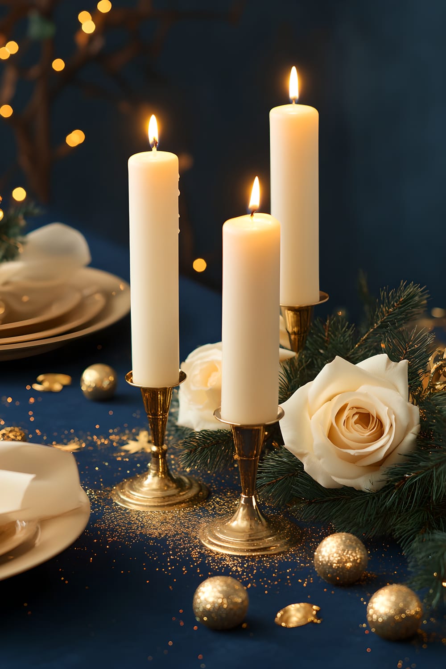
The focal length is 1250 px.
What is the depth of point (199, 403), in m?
1.030
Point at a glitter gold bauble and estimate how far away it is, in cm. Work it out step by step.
Pixel: (220, 603)
Edges: (193, 611), (247, 595)
Apparent span = √((247 − 193)² + (611 − 595)²) = 56 px
Physical span ≈ 3.6 cm
Depth = focal length × physical span ÷ apparent span = 1250 × 3.6 ÷ 56 = 80.4 cm
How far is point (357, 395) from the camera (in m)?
0.916
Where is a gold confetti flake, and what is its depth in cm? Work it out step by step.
Pixel: (297, 615)
Edges: (274, 620), (320, 610)
Apparent span = √((320 − 274)² + (620 − 610)²) = 47 px
Physical span ≈ 3.0 cm
Depth = focal length × physical span ÷ apparent span = 1250 × 3.0 ÷ 47 = 79.8 cm
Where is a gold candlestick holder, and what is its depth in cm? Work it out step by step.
Pixel: (248, 510)
Edges: (248, 425), (249, 554)
Apparent span = √((249 − 248)² + (554 − 425)²) = 129 px
Physical span ≈ 9.4 cm
Depth = focal length × physical span ÷ apparent span = 1250 × 9.4 ÷ 129 = 91.1 cm
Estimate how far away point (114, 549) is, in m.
0.902
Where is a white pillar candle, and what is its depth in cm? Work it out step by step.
Pixel: (154, 265)
Edges: (152, 116), (156, 387)
Apparent span = √((156 − 152)² + (387 − 116)²) = 271 px
Physical span ≈ 20.7 cm
Depth = focal length × physical span ÷ apparent span = 1250 × 20.7 ÷ 271 = 95.5 cm
